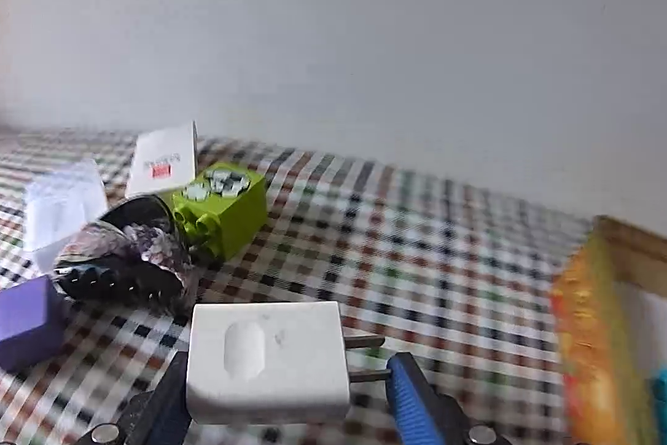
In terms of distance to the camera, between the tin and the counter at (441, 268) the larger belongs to the counter.
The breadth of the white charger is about 4.4 centimetres.
